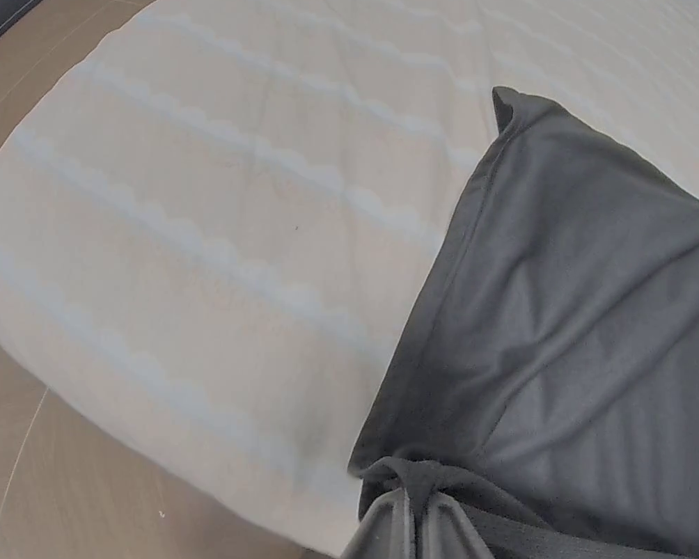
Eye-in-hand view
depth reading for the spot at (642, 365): 20 cm
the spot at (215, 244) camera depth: 22 cm
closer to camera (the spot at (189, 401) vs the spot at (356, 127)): the spot at (189, 401)
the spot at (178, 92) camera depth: 26 cm
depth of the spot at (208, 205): 23 cm
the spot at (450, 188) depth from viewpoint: 24 cm
